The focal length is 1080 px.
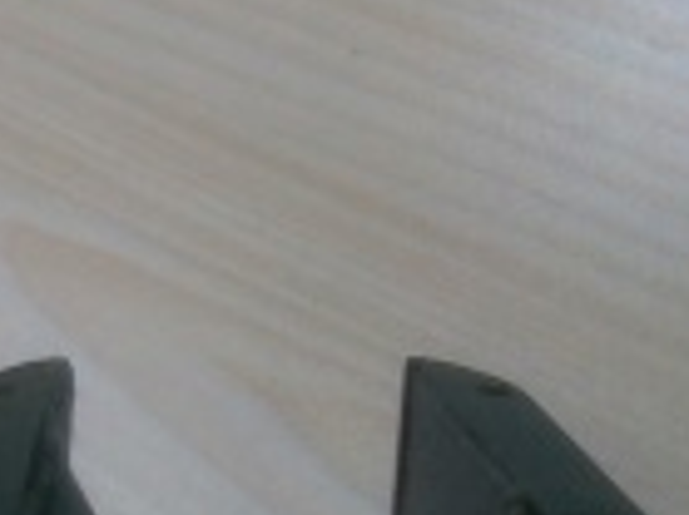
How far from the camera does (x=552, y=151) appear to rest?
18.9 cm

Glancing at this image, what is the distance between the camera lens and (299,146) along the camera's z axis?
0.189m

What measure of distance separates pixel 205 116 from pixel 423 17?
0.045 meters

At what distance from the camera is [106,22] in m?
0.208

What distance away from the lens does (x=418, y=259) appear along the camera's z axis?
175mm

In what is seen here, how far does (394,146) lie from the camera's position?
0.189 metres

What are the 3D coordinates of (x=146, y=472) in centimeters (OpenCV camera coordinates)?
(-2.8, 3.1, 15.1)

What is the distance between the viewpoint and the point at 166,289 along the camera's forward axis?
0.171m

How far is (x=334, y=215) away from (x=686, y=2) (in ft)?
0.254

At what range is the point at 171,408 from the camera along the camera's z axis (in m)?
0.158

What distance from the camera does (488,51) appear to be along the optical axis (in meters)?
0.202

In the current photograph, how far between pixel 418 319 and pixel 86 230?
0.185ft

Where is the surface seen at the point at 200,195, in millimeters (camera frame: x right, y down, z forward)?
(-25, -10, 183)

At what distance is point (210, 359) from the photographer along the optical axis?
0.536 ft

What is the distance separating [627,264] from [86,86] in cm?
9.8

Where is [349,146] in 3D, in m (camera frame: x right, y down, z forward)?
(0.000, -0.019, 0.189)

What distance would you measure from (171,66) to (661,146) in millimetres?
85
